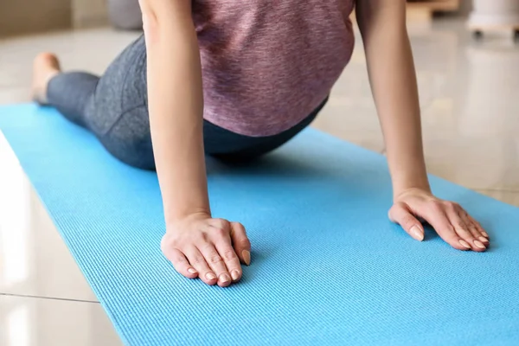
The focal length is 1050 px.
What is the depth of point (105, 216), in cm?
188.3
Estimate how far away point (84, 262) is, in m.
1.68
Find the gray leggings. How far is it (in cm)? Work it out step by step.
Position in the image: (130, 114)
Edge pixels: (49, 88), (275, 148)
Apparent size = sqrt((275 - 49)**2 + (148 - 88)**2) = 234 px
Physical size ~ 48.0 cm
Depth = focal length * physical size / apparent size = 1050 * 48.0 / 234 = 215.4 cm
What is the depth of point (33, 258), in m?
1.75
